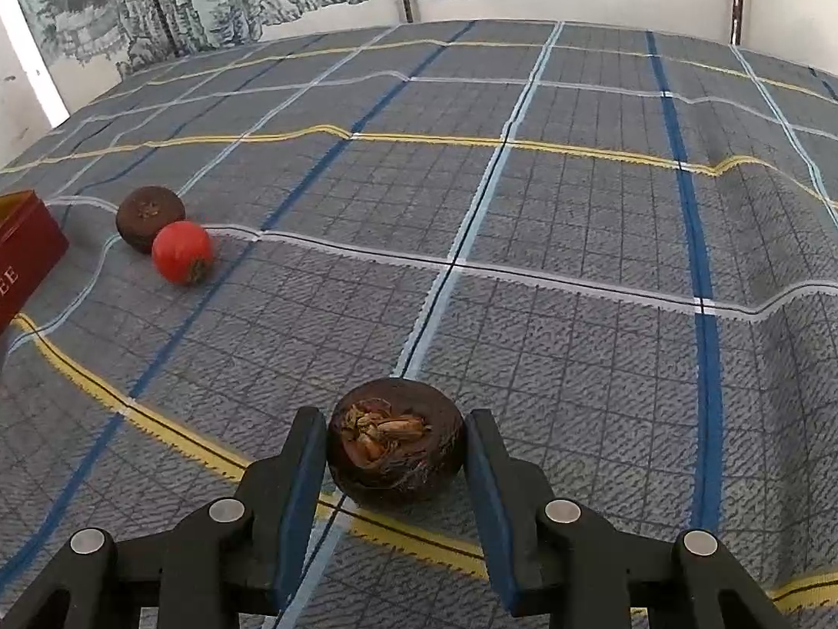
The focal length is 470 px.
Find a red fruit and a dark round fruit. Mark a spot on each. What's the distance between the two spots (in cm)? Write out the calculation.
Red fruit: pixel (182, 257), depth ≈ 20.8 cm
Dark round fruit: pixel (396, 441), depth ≈ 11.0 cm
Difference across the image ≈ 11.3 cm
Depth difference = 20.8 − 11.0 = 9.8 cm
Distance = √(difference across the image² + depth difference²) = √(11.3² + 9.8²) = 15.0 cm
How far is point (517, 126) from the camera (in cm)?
27.8
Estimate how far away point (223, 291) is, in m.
0.211
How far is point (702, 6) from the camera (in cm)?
44.3
